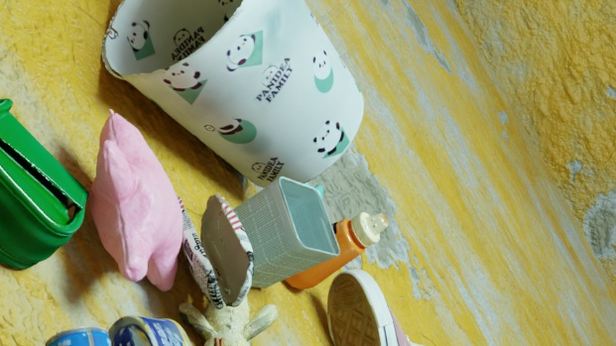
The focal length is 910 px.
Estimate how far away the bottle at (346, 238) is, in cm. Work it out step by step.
Edges: (286, 285), (381, 214)
True span ≈ 14.7 cm
Apparent span = sqrt((381 - 286)^2 + (285 - 214)^2) = 119 px
Distance = focal length * true span / apparent span = 910 * 14.7 / 119 = 112.4 cm
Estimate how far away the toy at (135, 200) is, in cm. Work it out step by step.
Edges: (106, 120), (171, 288)
True span ≈ 17.4 cm
Apparent span = sqrt((171 - 106)^2 + (288 - 120)^2) = 180 px
Distance = focal length * true span / apparent span = 910 * 17.4 / 180 = 88.0 cm
